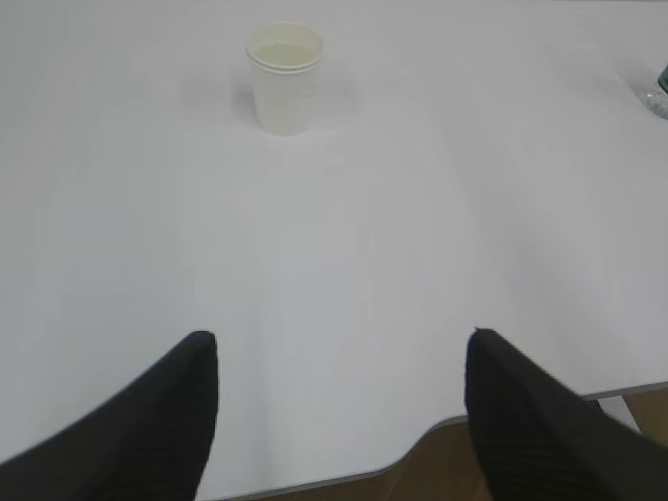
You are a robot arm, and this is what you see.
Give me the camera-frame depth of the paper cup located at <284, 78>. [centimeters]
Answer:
47.4 centimetres.
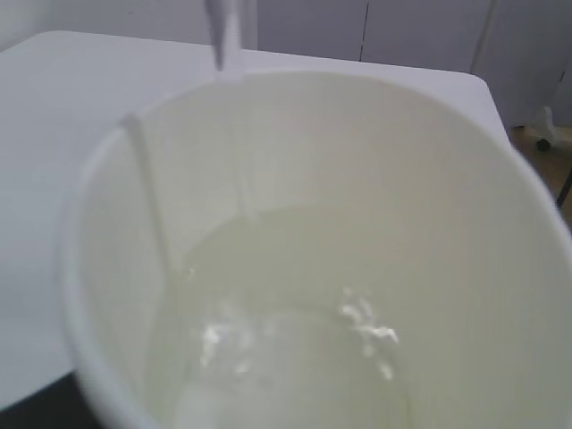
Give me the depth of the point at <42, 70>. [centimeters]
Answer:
52.0 centimetres.
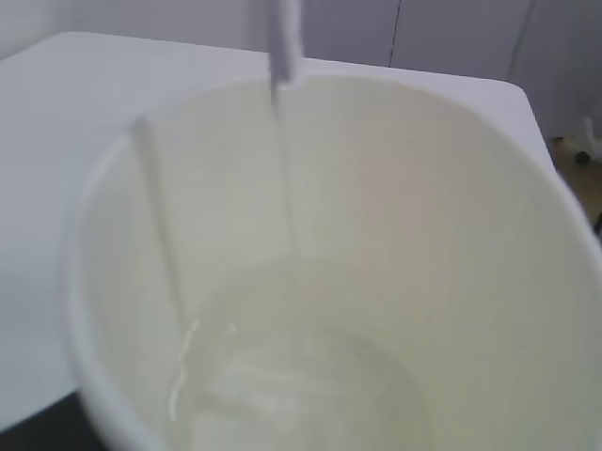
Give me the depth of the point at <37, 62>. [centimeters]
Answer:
54.6 centimetres.
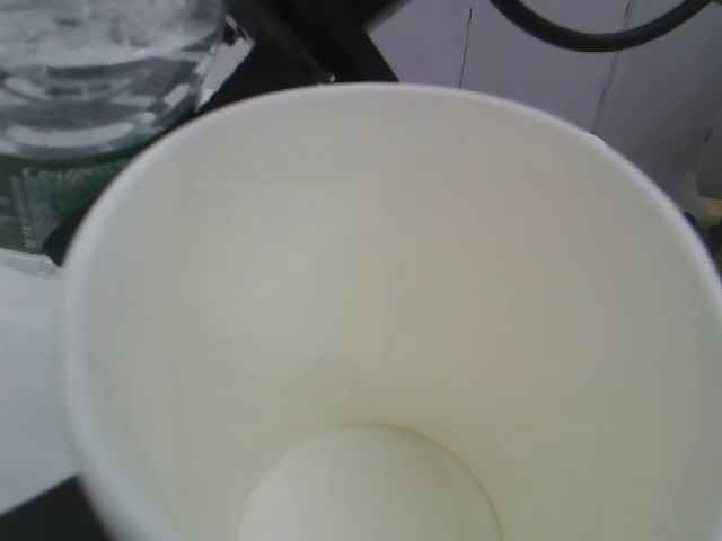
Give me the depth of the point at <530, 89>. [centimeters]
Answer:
153.1 centimetres.
